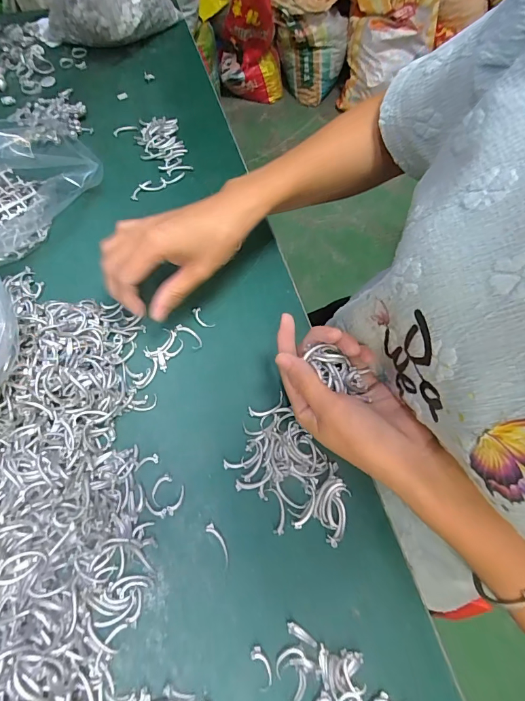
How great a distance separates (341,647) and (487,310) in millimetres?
239

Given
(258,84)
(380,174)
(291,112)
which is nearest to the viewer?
(380,174)

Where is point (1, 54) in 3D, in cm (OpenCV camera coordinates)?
(-36.8, -41.7, 46.9)

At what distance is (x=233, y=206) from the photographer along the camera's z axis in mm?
294

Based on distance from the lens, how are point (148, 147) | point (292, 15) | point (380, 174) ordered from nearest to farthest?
1. point (380, 174)
2. point (148, 147)
3. point (292, 15)

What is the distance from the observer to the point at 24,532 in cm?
28.3

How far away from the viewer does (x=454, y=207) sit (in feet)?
0.676

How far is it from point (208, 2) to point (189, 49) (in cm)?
125.2

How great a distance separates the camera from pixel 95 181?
375mm

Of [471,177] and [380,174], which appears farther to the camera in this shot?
[380,174]

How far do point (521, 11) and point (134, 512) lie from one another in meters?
0.393

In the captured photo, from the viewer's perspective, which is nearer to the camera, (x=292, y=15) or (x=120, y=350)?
(x=120, y=350)

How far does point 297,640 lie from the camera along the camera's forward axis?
0.289m

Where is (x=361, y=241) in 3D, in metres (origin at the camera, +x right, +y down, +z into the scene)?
(0.317, -0.372, 1.266)

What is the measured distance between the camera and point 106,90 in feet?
1.513

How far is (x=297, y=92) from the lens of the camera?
159.7cm

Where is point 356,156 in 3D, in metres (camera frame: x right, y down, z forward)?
(0.085, -0.182, 0.347)

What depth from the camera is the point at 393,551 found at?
314mm

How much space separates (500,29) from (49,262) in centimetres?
39.4

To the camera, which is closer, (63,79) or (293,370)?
(293,370)

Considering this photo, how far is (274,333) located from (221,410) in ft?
0.286

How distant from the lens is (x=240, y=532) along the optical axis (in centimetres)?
30.7

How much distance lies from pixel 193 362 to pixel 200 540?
5.32 inches
